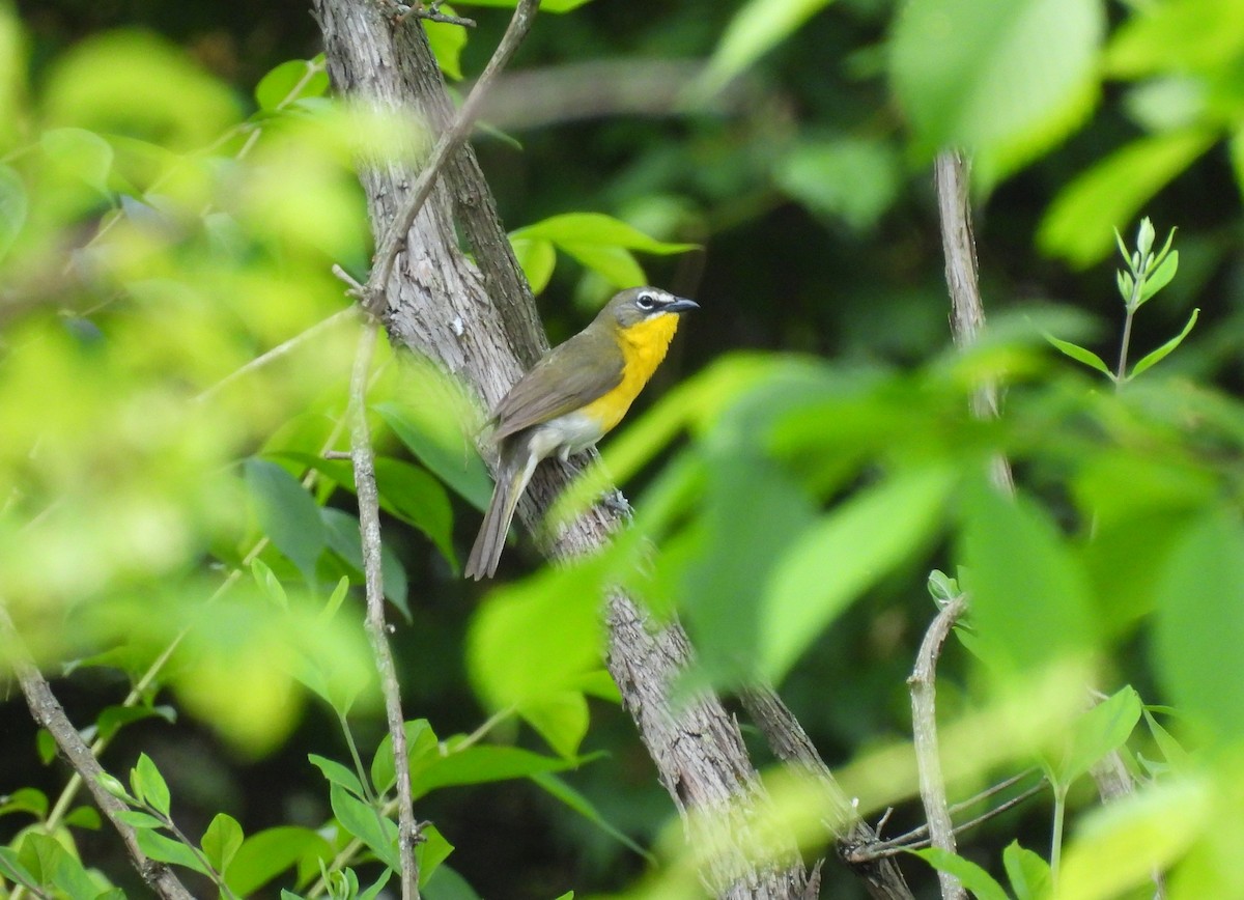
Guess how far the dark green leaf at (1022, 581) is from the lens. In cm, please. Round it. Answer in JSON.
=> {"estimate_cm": 67}
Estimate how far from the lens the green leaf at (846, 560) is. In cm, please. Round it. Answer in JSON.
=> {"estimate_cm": 67}
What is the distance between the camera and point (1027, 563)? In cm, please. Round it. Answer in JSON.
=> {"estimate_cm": 68}
